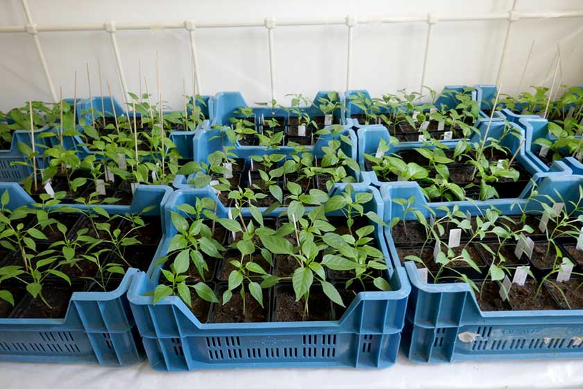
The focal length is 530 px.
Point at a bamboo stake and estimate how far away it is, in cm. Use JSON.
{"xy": [33, 146], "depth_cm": 115.6}
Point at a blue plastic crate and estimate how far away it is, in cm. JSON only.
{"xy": [269, 339], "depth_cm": 86.1}
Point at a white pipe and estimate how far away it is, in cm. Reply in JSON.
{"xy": [271, 49], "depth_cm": 145.4}
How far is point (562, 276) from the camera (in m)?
0.937
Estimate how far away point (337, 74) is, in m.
1.528
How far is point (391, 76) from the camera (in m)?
1.535
